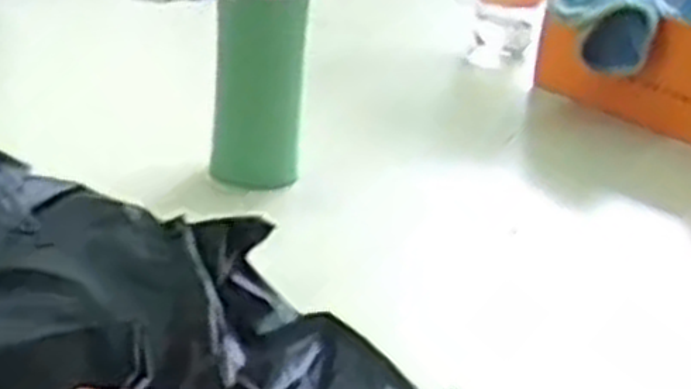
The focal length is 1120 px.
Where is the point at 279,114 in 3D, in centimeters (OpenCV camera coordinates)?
(-5.1, -6.3, 88.3)

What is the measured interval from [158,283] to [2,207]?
0.473ft

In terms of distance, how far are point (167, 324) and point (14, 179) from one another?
30.1 cm

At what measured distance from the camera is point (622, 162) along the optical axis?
1140mm

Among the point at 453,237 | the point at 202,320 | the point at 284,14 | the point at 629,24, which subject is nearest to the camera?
the point at 202,320

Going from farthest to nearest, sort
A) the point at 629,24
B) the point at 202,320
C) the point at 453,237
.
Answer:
the point at 629,24 → the point at 453,237 → the point at 202,320

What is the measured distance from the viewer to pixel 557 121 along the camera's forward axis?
3.870 feet

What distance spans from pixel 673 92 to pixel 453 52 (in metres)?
0.304

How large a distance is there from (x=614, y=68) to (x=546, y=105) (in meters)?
0.083

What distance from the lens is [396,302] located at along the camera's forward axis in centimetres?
99.7

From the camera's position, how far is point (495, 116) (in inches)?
44.07

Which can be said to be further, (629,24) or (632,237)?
(629,24)

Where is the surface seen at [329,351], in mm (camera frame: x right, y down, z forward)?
(-9, 90, 638)

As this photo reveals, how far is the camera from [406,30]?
1.360 m

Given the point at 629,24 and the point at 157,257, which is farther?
the point at 629,24

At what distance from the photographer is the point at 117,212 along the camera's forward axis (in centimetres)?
76.0

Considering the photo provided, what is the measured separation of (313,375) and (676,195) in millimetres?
630

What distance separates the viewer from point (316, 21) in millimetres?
1413

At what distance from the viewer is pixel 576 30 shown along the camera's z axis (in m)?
1.123

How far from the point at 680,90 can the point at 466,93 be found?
0.223m

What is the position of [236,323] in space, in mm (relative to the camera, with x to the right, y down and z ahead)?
(-67, 79, 692)

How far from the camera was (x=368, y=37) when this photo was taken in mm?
1387

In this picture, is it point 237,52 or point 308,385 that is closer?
point 308,385
